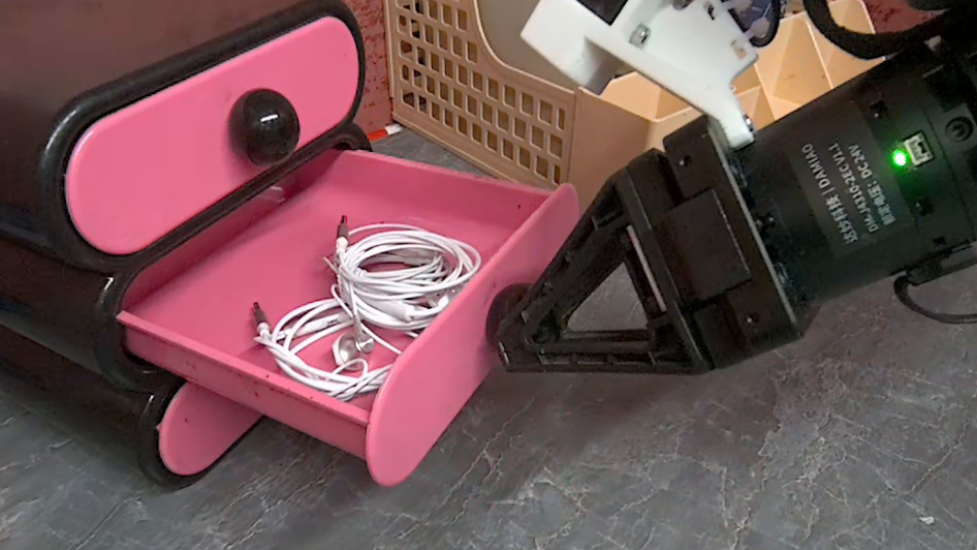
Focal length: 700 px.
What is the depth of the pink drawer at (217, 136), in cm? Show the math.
Real size: about 4.8 cm
Endpoints: (182, 80), (246, 181)
Size in the image = sqrt((246 - 182)^2 + (181 - 80)^2) = 120 px
Distance = focal length * real size / size in the image = 700 * 4.8 / 120 = 28.0 cm
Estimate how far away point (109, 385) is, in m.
0.311
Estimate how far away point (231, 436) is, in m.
0.363
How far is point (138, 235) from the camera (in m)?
0.281
